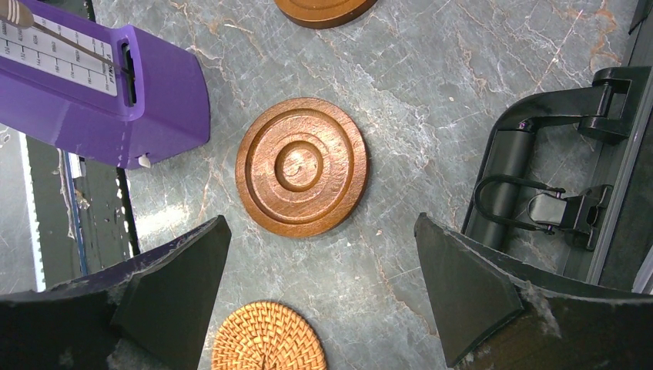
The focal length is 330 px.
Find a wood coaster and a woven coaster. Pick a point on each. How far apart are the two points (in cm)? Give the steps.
Wood coaster: pixel (303, 154), depth ~ 26.3 cm
Woven coaster: pixel (266, 339), depth ~ 25.6 cm
Difference in the image plane ~ 14.6 cm
Depth difference = 26.3 - 25.6 = 0.7 cm
Total distance = sqrt(difference in the image plane**2 + depth difference**2) = sqrt(14.6**2 + 0.7**2) = 14.6 cm
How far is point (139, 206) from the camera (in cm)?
31.6
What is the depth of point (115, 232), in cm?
32.1
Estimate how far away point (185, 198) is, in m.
0.300
